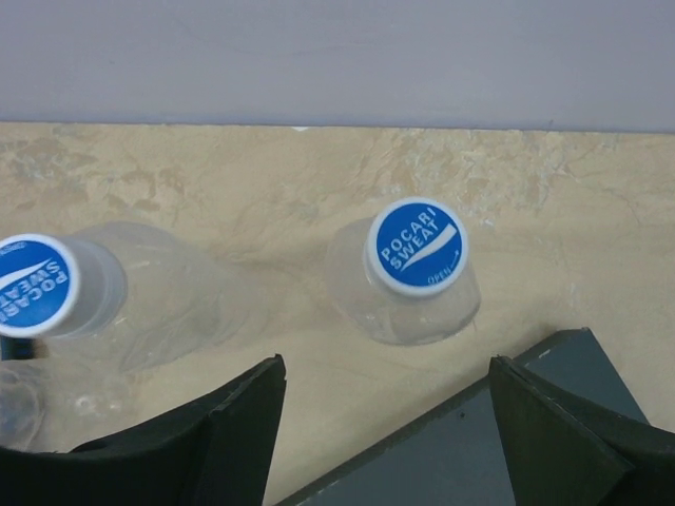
### From the camera's view, to catch the blue-white cap located at <418, 245> before it topples sideways into the bottle located at <111, 290>, put the support on its right or left side?
left

### Is the blue cap located at <23, 279> closer to the image's left edge than to its right edge?
yes

### In image coordinates where x increases rightward, what sign, positive or negative, does the horizontal displacement from the blue-white cap located at <418, 245> to the blue cap located at <23, 279> have?
negative

### Which way should I slide the picture under the crop box to centre the bottle located at <111, 290>, right or left?
right

